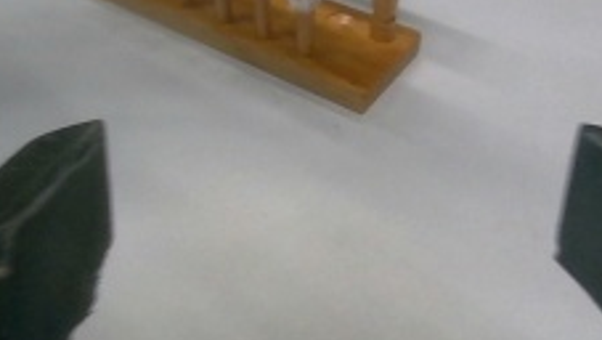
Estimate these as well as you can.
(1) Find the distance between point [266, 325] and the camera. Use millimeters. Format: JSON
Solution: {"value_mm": 230}
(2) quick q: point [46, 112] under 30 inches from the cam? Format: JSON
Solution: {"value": true}
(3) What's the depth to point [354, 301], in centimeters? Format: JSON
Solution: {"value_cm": 23.7}
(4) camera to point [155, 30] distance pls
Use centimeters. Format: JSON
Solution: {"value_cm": 36.4}
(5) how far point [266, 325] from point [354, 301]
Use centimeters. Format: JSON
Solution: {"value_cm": 3.6}
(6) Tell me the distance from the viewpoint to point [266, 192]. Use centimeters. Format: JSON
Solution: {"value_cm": 27.5}
